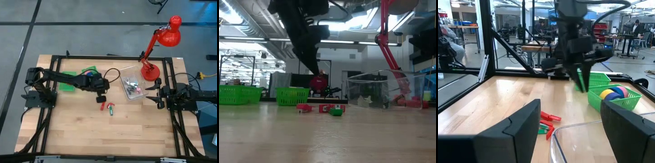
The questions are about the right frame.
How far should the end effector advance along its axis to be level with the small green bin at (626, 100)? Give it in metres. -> About 0.31 m, forward only.
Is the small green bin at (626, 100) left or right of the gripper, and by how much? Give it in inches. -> Maybe 8 in to the right.
